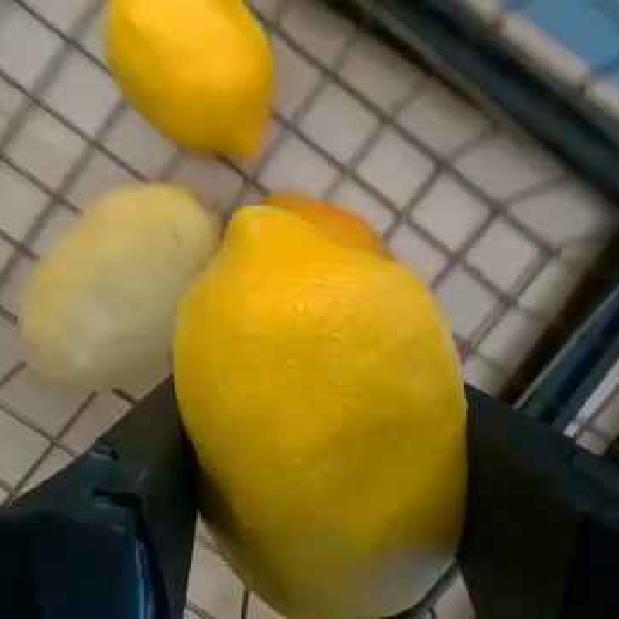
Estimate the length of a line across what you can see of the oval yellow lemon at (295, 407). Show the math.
Actual size ≈ 4.3 cm
Edge pixels: (179, 407), (466, 407)
Size in the image = 466 − 179 = 287 px
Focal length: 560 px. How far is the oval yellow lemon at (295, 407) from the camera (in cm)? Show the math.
Distance = focal length × actual size / size in the image = 560 × 4.3 / 287 = 8.4 cm
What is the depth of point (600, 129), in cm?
19.9
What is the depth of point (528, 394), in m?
0.213
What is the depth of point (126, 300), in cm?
16.9
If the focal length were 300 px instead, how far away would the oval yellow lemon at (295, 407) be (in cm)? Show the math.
Distance = focal length × actual size / size in the image = 300 × 4.3 / 287 = 4.5 cm
